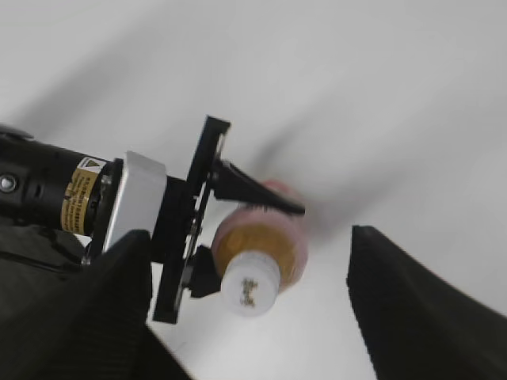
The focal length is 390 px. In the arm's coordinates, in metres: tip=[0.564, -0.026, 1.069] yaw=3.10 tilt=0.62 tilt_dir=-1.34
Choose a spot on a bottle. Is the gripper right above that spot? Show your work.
Bottle: at (265, 237)
Going straight down, the gripper lands at: (289, 248)
Gap right in the picture ≈ -0.015 m
Gap up in the picture ≈ 0.007 m
Picture right, in the arm's axes = (cos(yaw), sin(yaw)) = (cos(3.10), sin(3.10)) = (-0.999, 0.042)
Picture up, in the arm's axes = (-sin(yaw), cos(yaw)) = (-0.042, -0.999)
Move = gap right * picture right + gap up * picture up = -0.015 * (-0.999, 0.042) + 0.007 * (-0.042, -0.999) = (0.015, -0.008) m
Goal = tip + move = (0.564, -0.026) + (0.015, -0.008) = (0.579, -0.034) m
Distance to move = sqrt(0.015^2 + (-0.008)^2) = 0.017 m
Lined up (within 0.02 m)? 0.017 < 0.02, so yes
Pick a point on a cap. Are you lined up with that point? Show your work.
Cap: at (250, 284)
Going straight down, the gripper lands at: (289, 248)
Gap right in the picture ≈ -0.018 m
Gap up in the picture ≈ -0.019 m
Picture right, in the arm's axes = (cos(yaw), sin(yaw)) = (cos(3.10), sin(3.10)) = (-0.999, 0.042)
Picture up, in the arm's axes = (-sin(yaw), cos(yaw)) = (-0.042, -0.999)
Move = gap right * picture right + gap up * picture up = -0.018 * (-0.999, 0.042) + (-0.019) * (-0.042, -0.999) = (0.019, 0.018) m
Goal = tip + move = (0.564, -0.026) + (0.019, 0.018) = (0.583, -0.008) m
Distance to move = sqrt(0.019^2 + 0.018^2) = 0.026 m
Lined up (within 0.02 m)? 0.026 >= 0.02, so no
